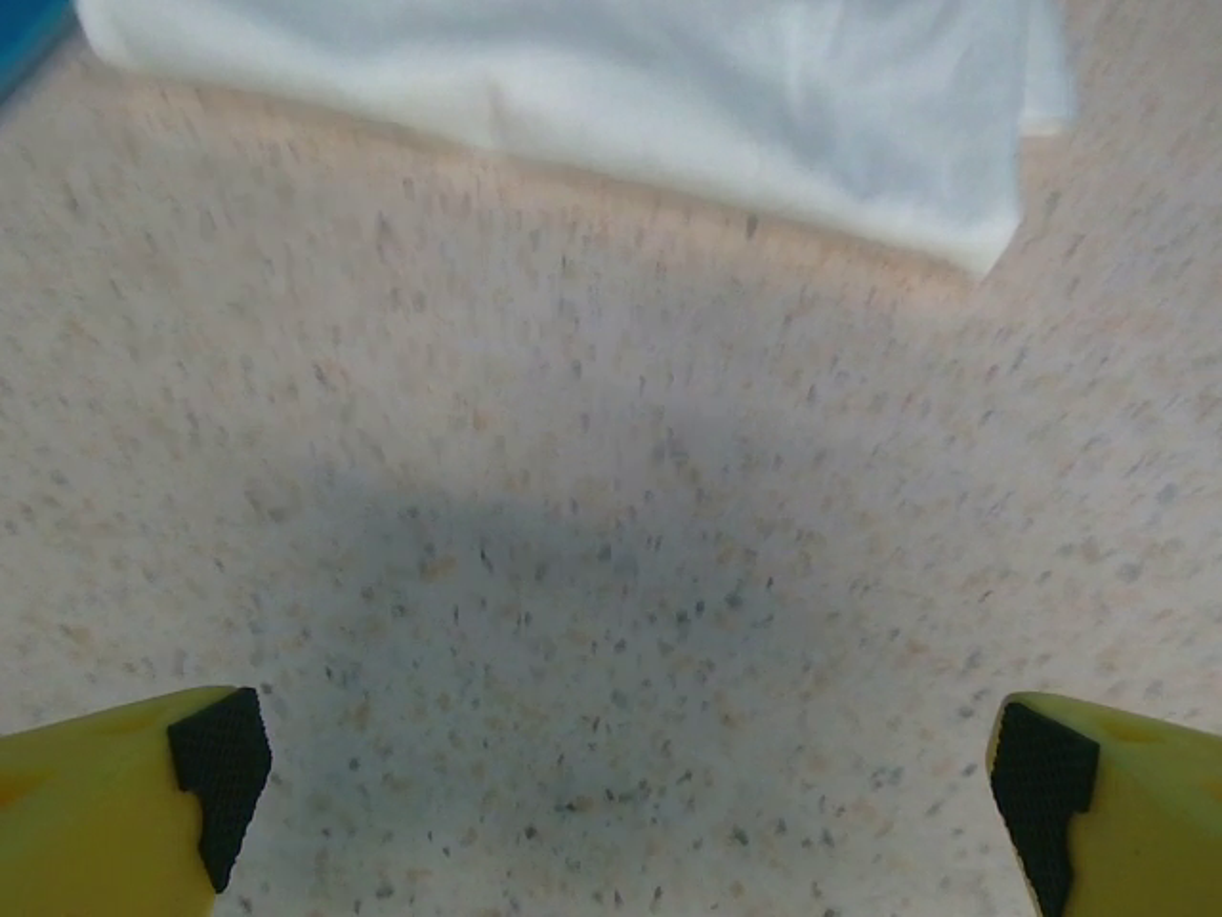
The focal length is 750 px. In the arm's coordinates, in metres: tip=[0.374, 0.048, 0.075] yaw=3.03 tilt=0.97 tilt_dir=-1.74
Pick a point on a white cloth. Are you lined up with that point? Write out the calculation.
White cloth: at (867, 119)
Where the gripper would land if lowered straight down: (597, 777)
Error right in the picture ≈ 0.073 m
Error up in the picture ≈ 0.174 m
Picture right, in the arm's axes = (cos(yaw), sin(yaw)) = (cos(3.03), sin(3.03)) = (-0.994, 0.111)
Picture up, in the arm's axes = (-sin(yaw), cos(yaw)) = (-0.111, -0.994)
Move = error right × picture right + error up × picture up = 0.073 × (-0.994, 0.111) + 0.174 × (-0.111, -0.994) = (-0.092, -0.165) m
Goal = tip + move = (0.374, 0.048) + (-0.092, -0.165) = (0.282, -0.117) m
Length of the move = √((-0.092)² + (-0.165)²) = 0.189 m
Lined up (within 0.02 m)? 0.189 ≥ 0.02, so no
